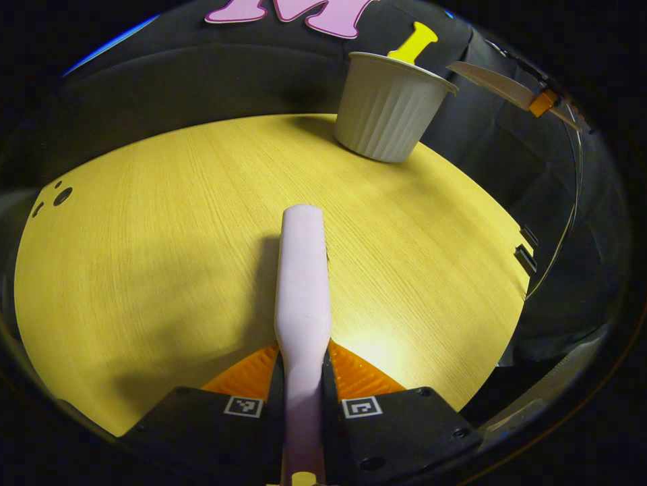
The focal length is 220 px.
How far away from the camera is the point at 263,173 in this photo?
0.297 meters

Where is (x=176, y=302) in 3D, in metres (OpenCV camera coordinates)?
(-0.137, 0.064, 0.161)

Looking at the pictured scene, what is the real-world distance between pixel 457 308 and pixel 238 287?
10.63 inches

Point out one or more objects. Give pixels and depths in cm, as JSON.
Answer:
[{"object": "desktop", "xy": [157, 223], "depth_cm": 20.4}, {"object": "broom", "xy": [301, 284], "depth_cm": 13.4}]

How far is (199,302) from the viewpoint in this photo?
6.65 inches

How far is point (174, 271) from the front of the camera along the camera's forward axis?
0.178m

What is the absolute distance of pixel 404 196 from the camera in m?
0.347

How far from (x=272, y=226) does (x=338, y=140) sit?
29.3 cm

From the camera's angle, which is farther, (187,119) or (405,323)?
(187,119)

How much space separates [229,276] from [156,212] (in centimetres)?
14.7

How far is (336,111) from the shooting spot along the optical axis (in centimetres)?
53.4

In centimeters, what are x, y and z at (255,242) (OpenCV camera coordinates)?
(-7.3, -0.1, 22.3)

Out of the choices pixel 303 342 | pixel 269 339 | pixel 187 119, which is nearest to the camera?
pixel 303 342

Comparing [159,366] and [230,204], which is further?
[230,204]

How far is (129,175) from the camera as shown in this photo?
235 millimetres

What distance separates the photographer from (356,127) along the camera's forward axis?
35.5 centimetres

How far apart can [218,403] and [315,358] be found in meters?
0.063

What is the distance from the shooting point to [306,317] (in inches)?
4.75
